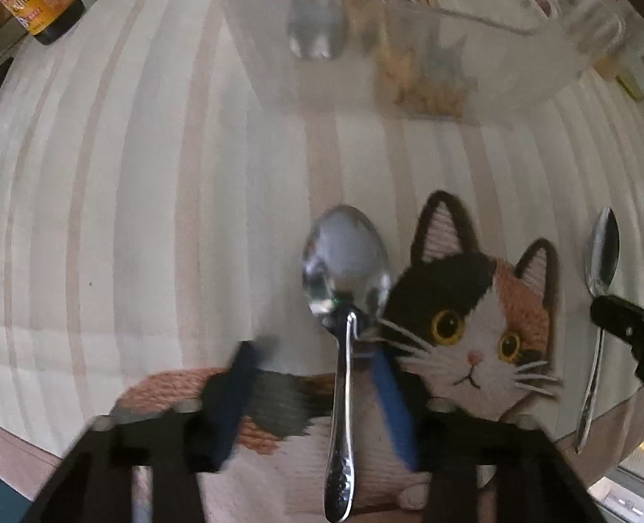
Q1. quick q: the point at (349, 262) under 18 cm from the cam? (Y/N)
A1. Y

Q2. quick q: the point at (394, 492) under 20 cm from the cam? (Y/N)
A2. Y

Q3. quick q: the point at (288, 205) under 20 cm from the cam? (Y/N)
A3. Y

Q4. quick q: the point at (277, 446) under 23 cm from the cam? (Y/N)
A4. Y

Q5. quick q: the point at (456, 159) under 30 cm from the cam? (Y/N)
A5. Y

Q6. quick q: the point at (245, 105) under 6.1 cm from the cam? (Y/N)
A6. N

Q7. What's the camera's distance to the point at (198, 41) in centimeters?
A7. About 13.6 cm

